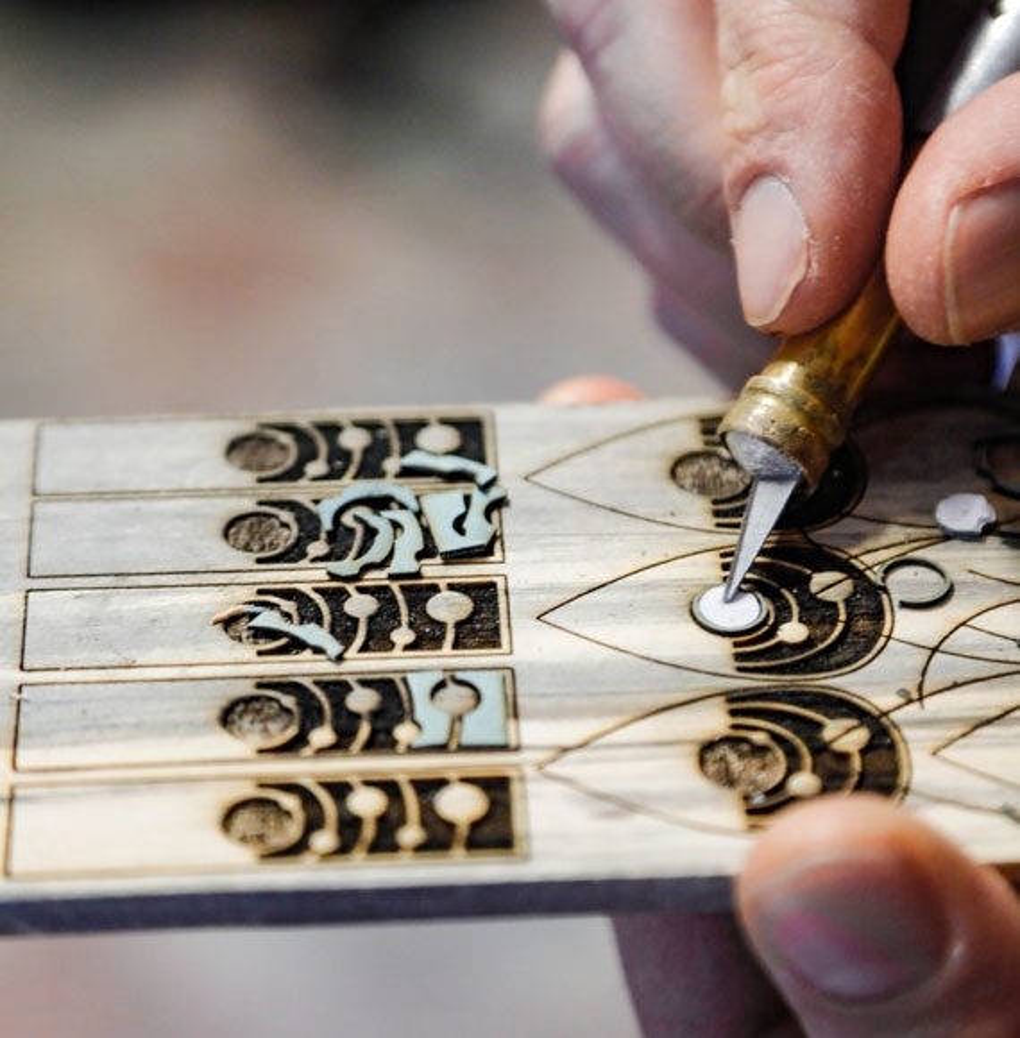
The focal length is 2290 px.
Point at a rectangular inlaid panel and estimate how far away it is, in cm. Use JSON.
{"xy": [260, 825], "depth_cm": 20.0}
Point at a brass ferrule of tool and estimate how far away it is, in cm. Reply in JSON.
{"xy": [818, 382], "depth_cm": 21.7}
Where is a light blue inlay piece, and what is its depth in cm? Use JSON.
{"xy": [365, 496], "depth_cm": 22.6}
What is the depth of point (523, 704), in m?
0.208
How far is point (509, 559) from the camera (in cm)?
22.1
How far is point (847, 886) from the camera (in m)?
0.188
